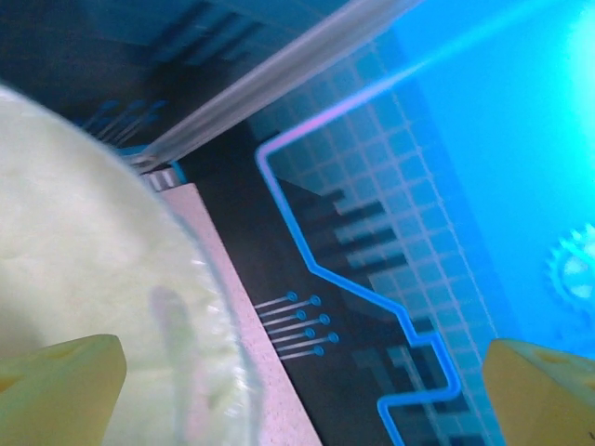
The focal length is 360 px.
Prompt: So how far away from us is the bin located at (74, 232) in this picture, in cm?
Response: 20.5 centimetres from the camera.

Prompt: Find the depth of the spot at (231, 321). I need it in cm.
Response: That's 19.9 centimetres.

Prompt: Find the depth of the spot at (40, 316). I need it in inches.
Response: Looks like 9.8 inches.

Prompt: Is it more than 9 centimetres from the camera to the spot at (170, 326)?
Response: Yes.

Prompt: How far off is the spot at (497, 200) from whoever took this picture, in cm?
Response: Close to 45.9 centimetres.

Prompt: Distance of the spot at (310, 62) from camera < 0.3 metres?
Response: No.

